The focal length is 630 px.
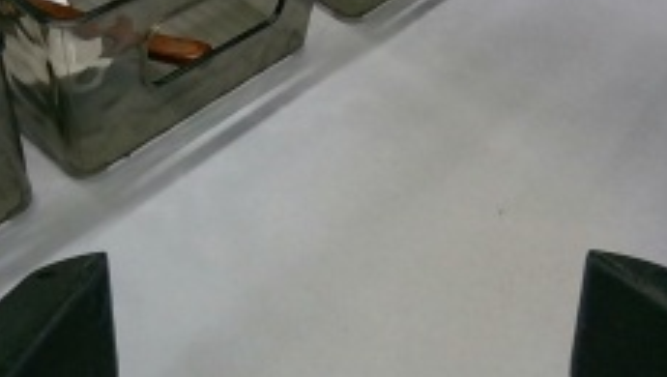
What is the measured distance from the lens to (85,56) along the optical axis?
0.699ft

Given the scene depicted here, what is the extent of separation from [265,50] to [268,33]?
0.035ft

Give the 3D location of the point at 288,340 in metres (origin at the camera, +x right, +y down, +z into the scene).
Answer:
(-0.017, 0.056, 0.227)

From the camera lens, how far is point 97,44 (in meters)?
0.214

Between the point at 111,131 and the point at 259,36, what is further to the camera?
the point at 259,36

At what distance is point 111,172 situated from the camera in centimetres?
26.0

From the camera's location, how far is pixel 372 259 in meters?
0.260

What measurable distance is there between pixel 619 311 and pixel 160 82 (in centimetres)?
20.9

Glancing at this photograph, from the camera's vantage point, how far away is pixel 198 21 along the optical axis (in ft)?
1.100

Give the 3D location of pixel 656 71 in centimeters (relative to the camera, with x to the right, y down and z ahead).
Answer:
(19.8, -7.1, 40.5)

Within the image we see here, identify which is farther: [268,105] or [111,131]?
[268,105]

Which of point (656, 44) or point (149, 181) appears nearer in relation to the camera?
point (149, 181)

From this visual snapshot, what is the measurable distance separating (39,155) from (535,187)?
0.227 metres

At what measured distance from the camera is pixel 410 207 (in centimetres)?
28.4

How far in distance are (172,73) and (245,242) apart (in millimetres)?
76

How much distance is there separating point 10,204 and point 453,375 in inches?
6.99

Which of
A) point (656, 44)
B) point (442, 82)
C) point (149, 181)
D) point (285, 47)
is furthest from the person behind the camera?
point (656, 44)

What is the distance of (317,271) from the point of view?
25.1 cm

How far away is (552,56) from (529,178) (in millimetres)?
110

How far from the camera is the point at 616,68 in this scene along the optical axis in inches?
15.64

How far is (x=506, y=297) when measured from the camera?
26.3 cm

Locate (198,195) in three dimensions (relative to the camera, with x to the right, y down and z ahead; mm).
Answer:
(-57, 3, 262)

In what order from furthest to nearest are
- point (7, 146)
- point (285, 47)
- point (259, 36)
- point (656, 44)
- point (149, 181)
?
point (656, 44) → point (285, 47) → point (259, 36) → point (149, 181) → point (7, 146)
